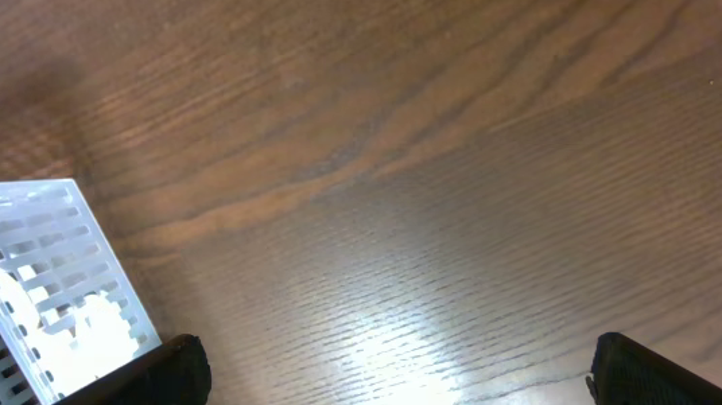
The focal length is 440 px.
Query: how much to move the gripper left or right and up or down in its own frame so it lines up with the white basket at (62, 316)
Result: The gripper should go 0.189 metres left and 0.087 metres down.
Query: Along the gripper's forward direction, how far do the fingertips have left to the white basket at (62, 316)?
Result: 0.126 metres more.
